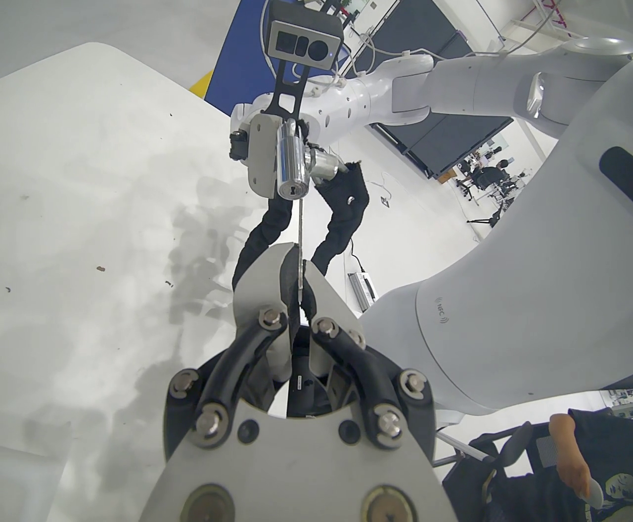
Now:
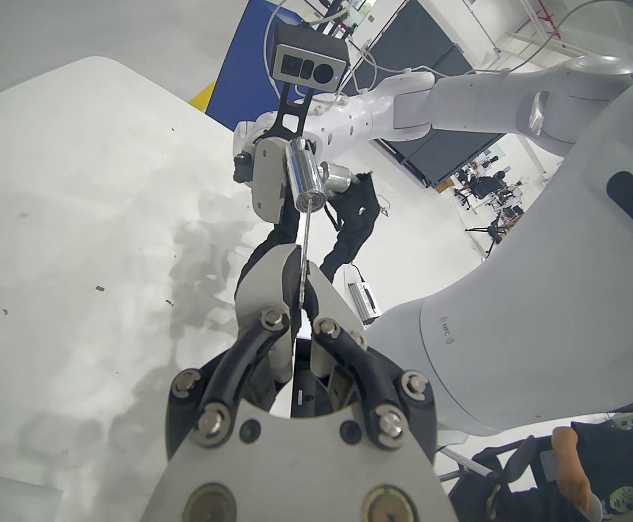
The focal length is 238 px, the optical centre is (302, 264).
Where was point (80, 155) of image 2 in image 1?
[79, 139]
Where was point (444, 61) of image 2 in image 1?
[447, 48]
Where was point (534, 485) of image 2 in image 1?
[530, 471]
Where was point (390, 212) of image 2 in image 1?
[391, 202]
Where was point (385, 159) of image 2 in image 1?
[386, 148]
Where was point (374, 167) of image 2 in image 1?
[372, 157]
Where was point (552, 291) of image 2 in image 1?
[546, 270]
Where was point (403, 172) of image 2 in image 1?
[404, 163]
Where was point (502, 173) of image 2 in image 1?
[505, 162]
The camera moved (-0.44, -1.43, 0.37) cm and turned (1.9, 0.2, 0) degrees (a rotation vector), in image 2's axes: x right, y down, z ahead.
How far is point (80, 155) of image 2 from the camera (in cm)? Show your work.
Same point in image 1: (79, 139)
Lens distortion: too large to triangulate
Depth by eye ~ 35.2 cm
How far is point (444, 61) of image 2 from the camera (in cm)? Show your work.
Same point in image 1: (447, 48)
Lens distortion: too large to triangulate
Depth by eye ~ 286.6 cm
